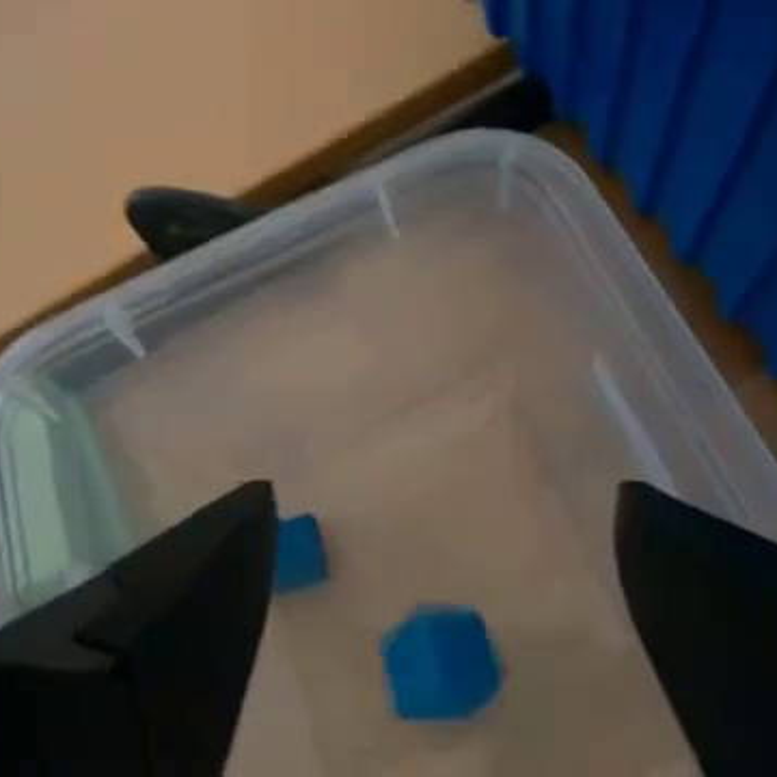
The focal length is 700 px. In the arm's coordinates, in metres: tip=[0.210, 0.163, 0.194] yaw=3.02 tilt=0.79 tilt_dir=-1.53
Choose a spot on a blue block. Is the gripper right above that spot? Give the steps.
Blue block: at (437, 648)
Spot straight below the gripper: (493, 636)
Error right in the picture ≈ -0.021 m
Error up in the picture ≈ -0.006 m
Picture right, in the arm's axes = (cos(yaw), sin(yaw)) = (cos(3.02), sin(3.02)) = (-0.993, 0.121)
Picture up, in the arm's axes = (-sin(yaw), cos(yaw)) = (-0.121, -0.993)
Move = error right × picture right + error up × picture up = -0.021 × (-0.993, 0.121) + (-0.006) × (-0.121, -0.993) = (0.022, 0.003) m
New position = tip + move = (0.210, 0.163) + (0.022, 0.003) = (0.232, 0.166) m
Distance to move = √(0.022² + 0.003²) = 0.022 m
Lined up (within 0.02 m)? 0.022 ≥ 0.02, so no
